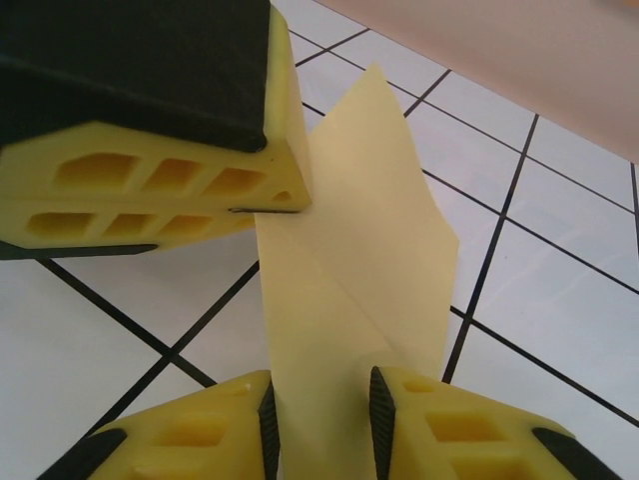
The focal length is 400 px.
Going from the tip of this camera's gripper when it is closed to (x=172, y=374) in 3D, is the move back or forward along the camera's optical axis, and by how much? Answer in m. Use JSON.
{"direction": "forward", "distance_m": 0.052}

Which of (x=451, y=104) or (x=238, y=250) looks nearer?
(x=238, y=250)

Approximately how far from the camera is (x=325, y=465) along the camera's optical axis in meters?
0.101

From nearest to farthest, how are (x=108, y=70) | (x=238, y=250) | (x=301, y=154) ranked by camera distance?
1. (x=108, y=70)
2. (x=301, y=154)
3. (x=238, y=250)

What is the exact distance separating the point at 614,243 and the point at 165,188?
31.9cm

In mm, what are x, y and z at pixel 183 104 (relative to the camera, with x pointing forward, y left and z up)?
(50, 17, 18)

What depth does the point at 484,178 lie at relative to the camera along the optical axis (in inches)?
11.46

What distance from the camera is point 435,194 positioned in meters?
0.262

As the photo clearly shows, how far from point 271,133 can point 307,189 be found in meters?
0.029

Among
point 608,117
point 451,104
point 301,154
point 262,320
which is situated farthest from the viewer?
point 608,117

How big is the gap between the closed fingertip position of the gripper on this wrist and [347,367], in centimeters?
1.5

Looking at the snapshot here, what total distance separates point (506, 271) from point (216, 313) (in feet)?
0.548

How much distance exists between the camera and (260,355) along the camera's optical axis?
6.26 inches

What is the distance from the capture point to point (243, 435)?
0.205ft

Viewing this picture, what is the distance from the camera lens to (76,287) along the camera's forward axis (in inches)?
6.20

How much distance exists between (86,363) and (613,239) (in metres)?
0.333

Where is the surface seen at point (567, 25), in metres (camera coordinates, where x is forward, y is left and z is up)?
(0.374, -0.238, 0.209)

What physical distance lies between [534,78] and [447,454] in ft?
1.483

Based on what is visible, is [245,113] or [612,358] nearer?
[245,113]

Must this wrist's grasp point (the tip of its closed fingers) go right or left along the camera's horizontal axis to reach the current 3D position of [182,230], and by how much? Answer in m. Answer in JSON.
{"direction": "left", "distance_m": 0.033}

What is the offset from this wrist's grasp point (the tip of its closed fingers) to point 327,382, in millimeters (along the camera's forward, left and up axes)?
(9, 0, -1)

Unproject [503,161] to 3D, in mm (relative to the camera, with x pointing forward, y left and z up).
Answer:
(316, -148, 66)

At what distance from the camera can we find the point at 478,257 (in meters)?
0.232

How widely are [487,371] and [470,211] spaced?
11.4 centimetres

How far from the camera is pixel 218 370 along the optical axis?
0.151 m

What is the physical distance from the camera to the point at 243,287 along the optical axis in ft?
0.583
